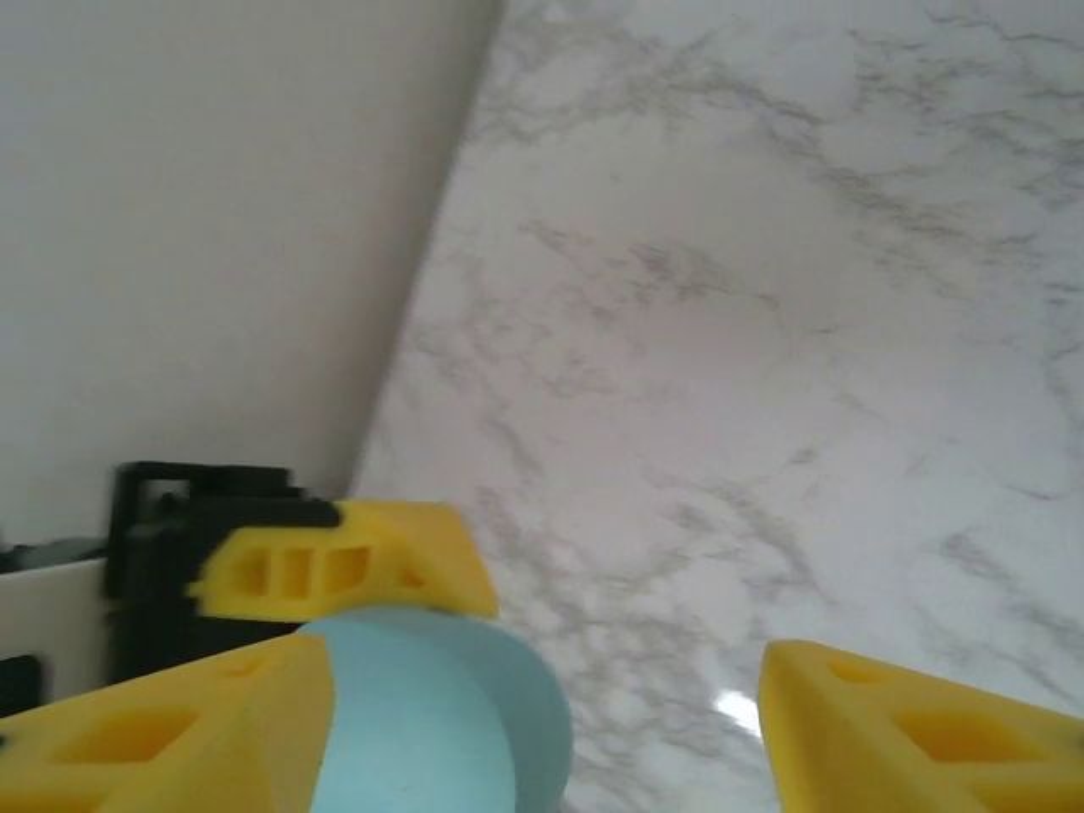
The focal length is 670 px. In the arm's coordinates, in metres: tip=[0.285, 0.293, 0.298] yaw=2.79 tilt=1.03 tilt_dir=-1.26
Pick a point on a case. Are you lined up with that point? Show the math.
Case: pixel (441, 718)
Going straight down, the gripper lands at: (1031, 628)
Gap right in the picture ~ -0.026 m
Gap up in the picture ~ -0.010 m
Picture right, in the arm's axes = (cos(yaw), sin(yaw)) = (cos(2.79), sin(2.79)) = (-0.939, 0.344)
Picture up, in the arm's axes = (-sin(yaw), cos(yaw)) = (-0.344, -0.939)
Move = gap right * picture right + gap up * picture up = -0.026 * (-0.939, 0.344) + (-0.010) * (-0.344, -0.939) = (0.028, 0.000) m
Goal = tip + move = (0.285, 0.293) + (0.028, 0.000) = (0.313, 0.293) m
Distance to move = sqrt(0.028**2 + 0.000**2) = 0.028 m
Lined up (within 0.02 m)? 0.028 >= 0.02, so no
